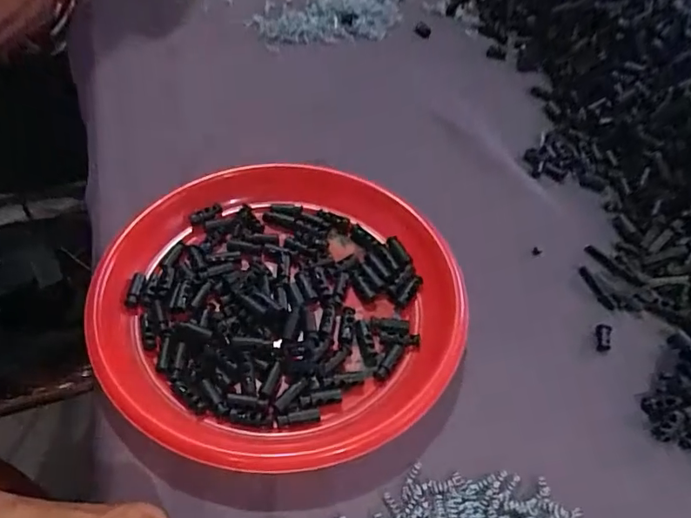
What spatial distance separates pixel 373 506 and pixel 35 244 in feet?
1.507

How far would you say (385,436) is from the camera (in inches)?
10.64

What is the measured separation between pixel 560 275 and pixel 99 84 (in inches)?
20.86

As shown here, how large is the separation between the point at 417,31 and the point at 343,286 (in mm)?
364

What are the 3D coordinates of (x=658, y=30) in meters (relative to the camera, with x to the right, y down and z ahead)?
(0.264, -0.193, 0.513)

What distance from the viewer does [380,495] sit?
26.7cm

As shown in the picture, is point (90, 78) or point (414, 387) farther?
point (90, 78)

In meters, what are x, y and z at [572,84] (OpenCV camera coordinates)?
(0.198, -0.152, 0.517)

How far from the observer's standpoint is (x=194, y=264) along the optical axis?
1.147ft

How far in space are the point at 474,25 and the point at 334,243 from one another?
13.47 inches

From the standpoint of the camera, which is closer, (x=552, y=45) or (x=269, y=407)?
(x=269, y=407)

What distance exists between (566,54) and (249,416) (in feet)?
1.488

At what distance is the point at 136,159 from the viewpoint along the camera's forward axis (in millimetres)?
674

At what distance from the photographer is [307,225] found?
381 millimetres

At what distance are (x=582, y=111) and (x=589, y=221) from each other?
12.6 centimetres

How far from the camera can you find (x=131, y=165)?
0.679m

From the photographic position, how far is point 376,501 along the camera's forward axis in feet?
0.868

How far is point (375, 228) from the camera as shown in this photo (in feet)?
1.261

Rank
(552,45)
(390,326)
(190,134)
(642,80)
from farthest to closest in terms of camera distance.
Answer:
(190,134) → (552,45) → (642,80) → (390,326)

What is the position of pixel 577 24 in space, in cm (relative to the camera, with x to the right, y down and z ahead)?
(21.1, -21.5, 54.8)

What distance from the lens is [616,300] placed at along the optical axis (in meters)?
0.364

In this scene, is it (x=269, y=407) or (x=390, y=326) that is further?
(x=390, y=326)

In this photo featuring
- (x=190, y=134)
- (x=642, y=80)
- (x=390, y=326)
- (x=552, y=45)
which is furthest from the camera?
(x=190, y=134)
